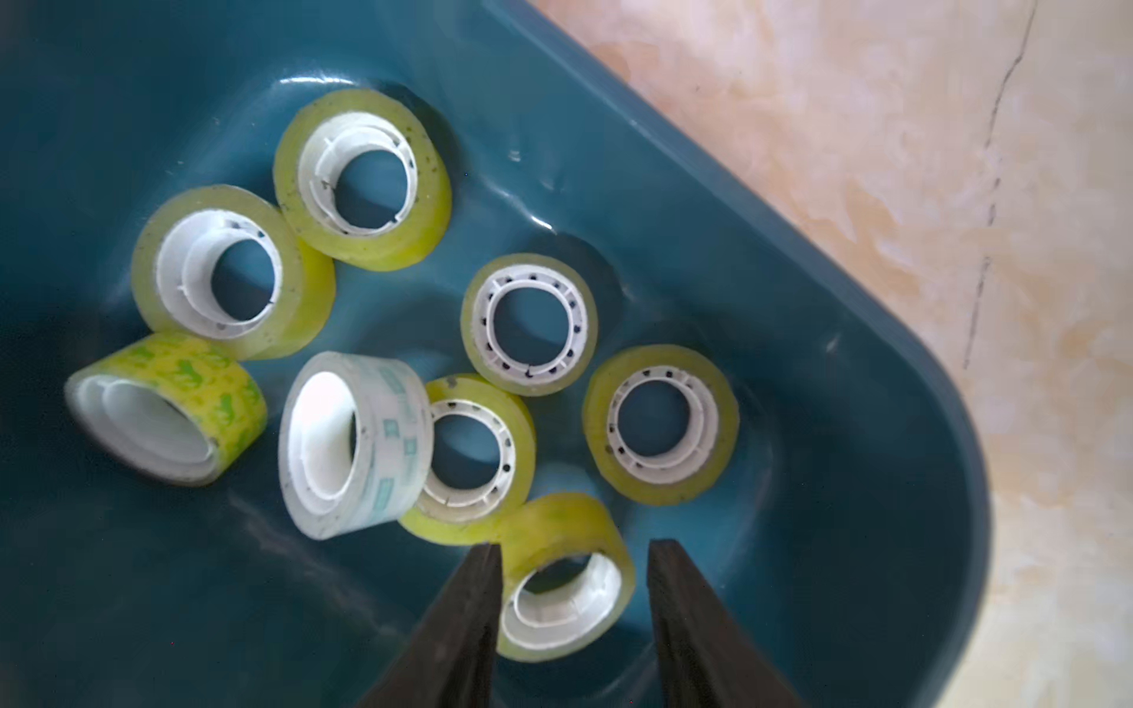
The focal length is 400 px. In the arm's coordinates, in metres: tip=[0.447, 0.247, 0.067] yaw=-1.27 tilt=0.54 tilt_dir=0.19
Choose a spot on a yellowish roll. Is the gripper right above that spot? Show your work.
Yellowish roll: at (567, 520)
Going straight down, the gripper lands at: (564, 548)
Offset right in the image ≈ 0.001 m
Offset up in the image ≈ 0.007 m
Image right, in the arm's axes = (cos(yaw), sin(yaw)) = (cos(-1.27), sin(-1.27)) = (0.296, -0.955)
Image up, in the arm's axes = (-sin(yaw), cos(yaw)) = (0.955, 0.296)
Move = offset right × image right + offset up × image up = 0.001 × (0.296, -0.955) + 0.007 × (0.955, 0.296) = (0.007, 0.001) m
New position = tip + move = (0.447, 0.247) + (0.007, 0.001) = (0.454, 0.248) m
Length of the move = √(0.007² + 0.001²) = 0.007 m
Lined up (within 0.02 m)? 0.007 < 0.02, so yes
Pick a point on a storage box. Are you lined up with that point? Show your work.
Storage box: at (796, 295)
Going straight down, the gripper lands at: (564, 548)
Offset right in the image ≈ 0.053 m
Offset up in the image ≈ 0.064 m
Image right, in the arm's axes = (cos(yaw), sin(yaw)) = (cos(-1.27), sin(-1.27)) = (0.296, -0.955)
Image up, in the arm's axes = (-sin(yaw), cos(yaw)) = (0.955, 0.296)
Move = offset right × image right + offset up × image up = 0.053 × (0.296, -0.955) + 0.064 × (0.955, 0.296) = (0.077, -0.032) m
New position = tip + move = (0.447, 0.247) + (0.077, -0.032) = (0.524, 0.215) m
Length of the move = √(0.077² + (-0.032)²) = 0.083 m
Lined up (within 0.02 m)? 0.083 ≥ 0.02, so no
